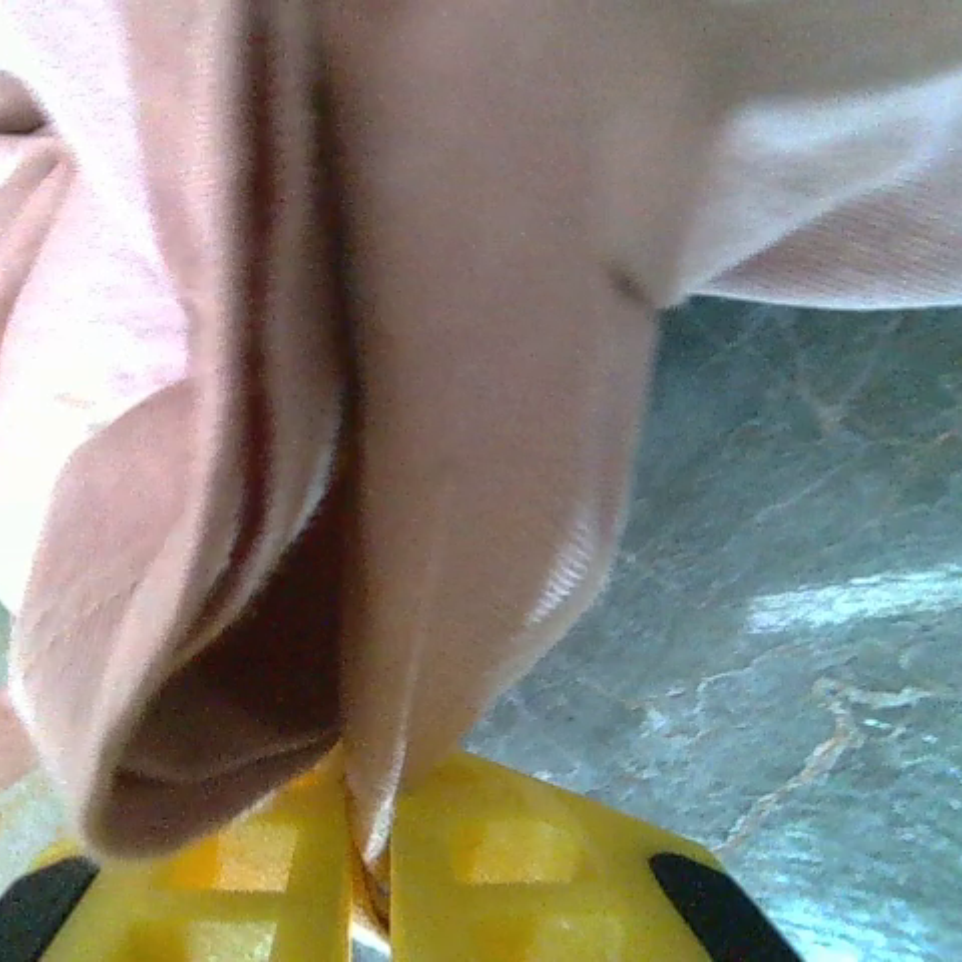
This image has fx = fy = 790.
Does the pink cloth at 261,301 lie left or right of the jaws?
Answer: left
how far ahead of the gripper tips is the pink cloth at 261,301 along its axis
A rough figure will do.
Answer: around 1 centimeter
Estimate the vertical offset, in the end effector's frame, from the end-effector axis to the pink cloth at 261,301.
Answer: up: 5.4 cm
